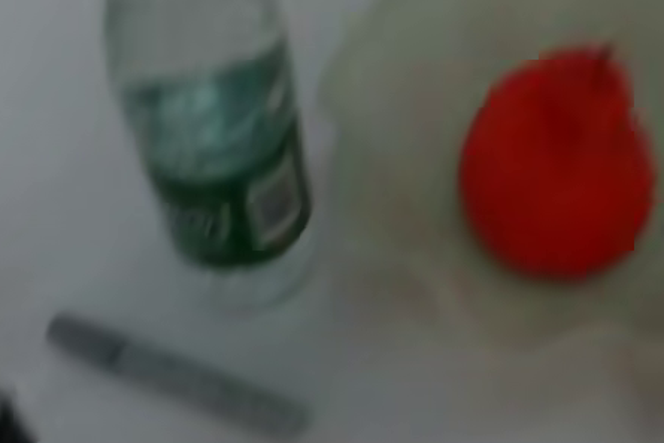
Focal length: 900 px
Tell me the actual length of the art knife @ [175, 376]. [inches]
4.5
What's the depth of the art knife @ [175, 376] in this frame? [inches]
14.6
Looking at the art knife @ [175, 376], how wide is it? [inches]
0.7
